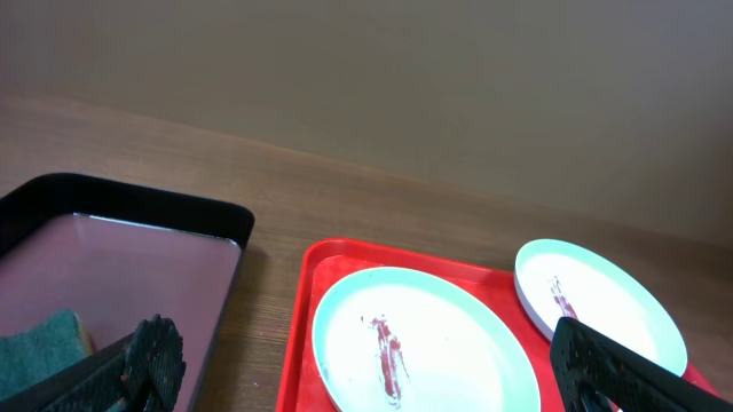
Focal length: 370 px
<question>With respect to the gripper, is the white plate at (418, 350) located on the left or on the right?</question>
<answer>right</answer>
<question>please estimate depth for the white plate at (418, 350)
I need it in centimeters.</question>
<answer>31.4 cm</answer>
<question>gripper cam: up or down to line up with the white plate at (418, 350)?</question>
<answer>down</answer>
